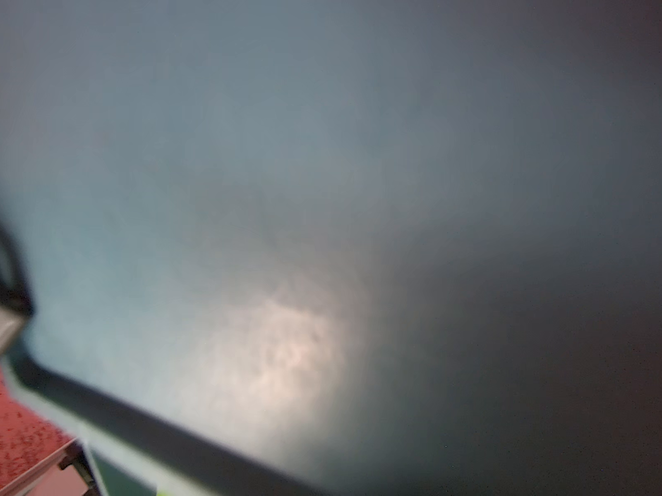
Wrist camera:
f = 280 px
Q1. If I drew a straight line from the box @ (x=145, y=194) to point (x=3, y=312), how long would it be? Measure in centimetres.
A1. Roughly 6.5 cm.

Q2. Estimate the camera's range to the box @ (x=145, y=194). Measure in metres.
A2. Roughly 0.041 m.

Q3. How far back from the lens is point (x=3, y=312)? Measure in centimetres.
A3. Roughly 6.8 cm.

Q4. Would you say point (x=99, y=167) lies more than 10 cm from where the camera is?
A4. No.

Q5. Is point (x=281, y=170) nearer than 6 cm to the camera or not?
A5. Yes.

